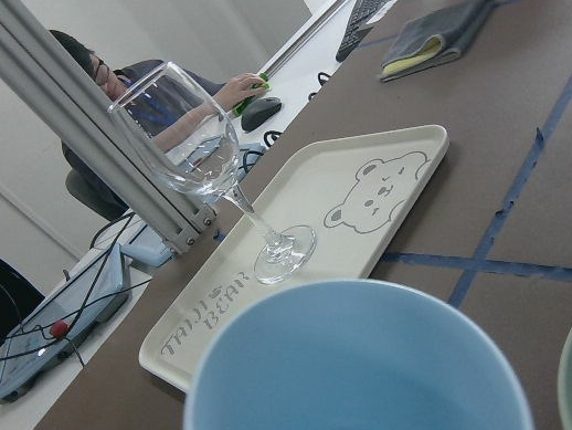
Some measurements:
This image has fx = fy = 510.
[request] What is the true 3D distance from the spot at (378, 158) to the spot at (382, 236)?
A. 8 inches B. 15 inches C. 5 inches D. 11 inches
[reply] C
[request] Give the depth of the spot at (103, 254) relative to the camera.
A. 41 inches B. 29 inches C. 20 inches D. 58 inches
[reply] A
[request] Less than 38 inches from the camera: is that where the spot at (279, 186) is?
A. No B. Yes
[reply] B
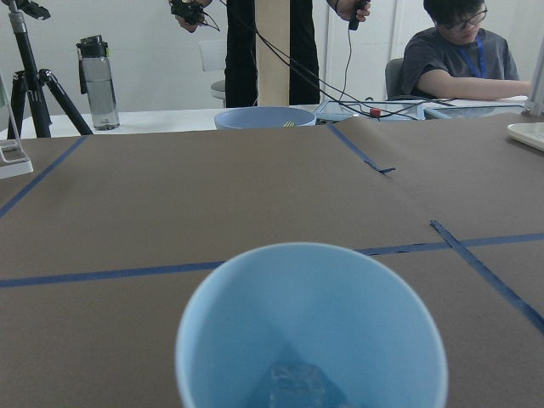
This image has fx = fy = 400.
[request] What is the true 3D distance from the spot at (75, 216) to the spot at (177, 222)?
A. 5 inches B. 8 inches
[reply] A
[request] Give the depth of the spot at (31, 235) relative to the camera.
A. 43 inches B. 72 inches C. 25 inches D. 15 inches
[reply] D
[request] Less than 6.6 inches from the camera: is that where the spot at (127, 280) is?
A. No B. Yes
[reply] A
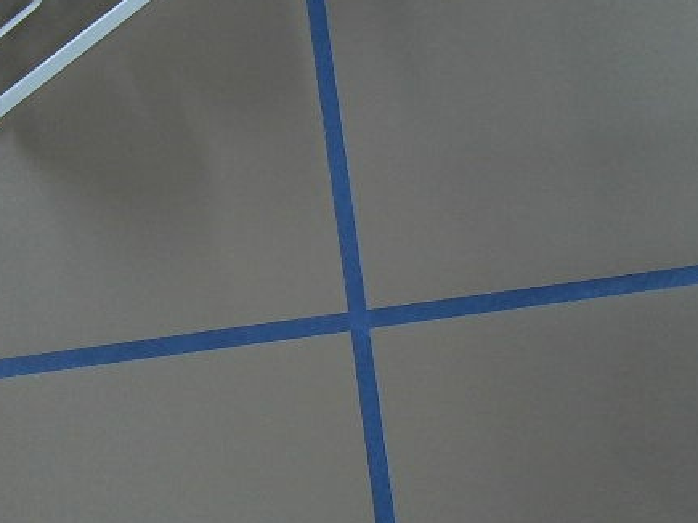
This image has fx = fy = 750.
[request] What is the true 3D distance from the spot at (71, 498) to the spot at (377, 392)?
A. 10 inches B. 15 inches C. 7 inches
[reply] C
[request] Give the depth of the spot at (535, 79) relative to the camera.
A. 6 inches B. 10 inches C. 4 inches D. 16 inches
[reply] D
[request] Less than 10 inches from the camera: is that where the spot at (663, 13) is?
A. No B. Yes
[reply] A
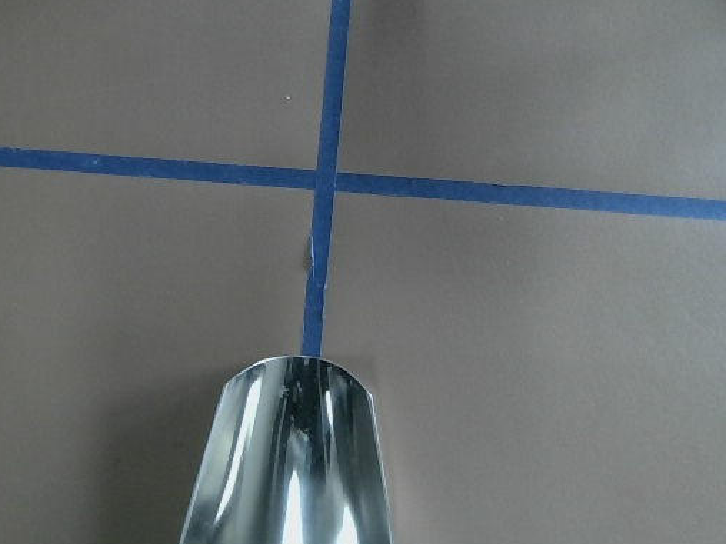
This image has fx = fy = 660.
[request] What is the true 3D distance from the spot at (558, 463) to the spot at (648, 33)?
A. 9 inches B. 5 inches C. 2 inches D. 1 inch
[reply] A
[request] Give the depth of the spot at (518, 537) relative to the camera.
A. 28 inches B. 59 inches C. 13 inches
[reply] C
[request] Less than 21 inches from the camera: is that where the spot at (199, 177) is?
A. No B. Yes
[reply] B
